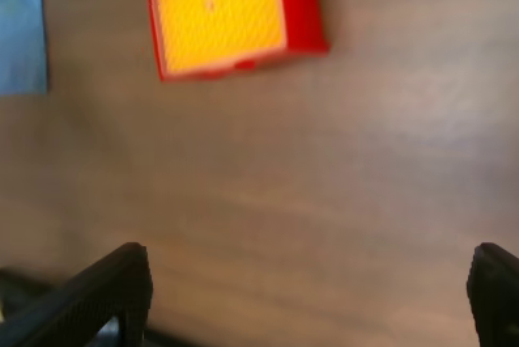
To get the tool pointing straight at the tip box near x=235, y=4, which way do I go and by how much?
1) 5.5 cm to the left, then 0.3 cm up 2) 5.5 cm to the right, then 0.3 cm up
Answer: 1) 5.5 cm to the left, then 0.3 cm up
What distance separates the tip box near x=235, y=4 from the camera?
1) 61.7 cm 2) 29.6 cm
Answer: 2) 29.6 cm
